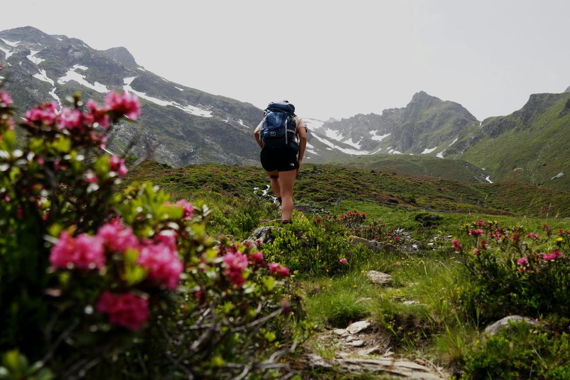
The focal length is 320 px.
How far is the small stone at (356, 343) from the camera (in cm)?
333.6
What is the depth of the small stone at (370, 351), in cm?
317.2
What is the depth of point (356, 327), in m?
3.597
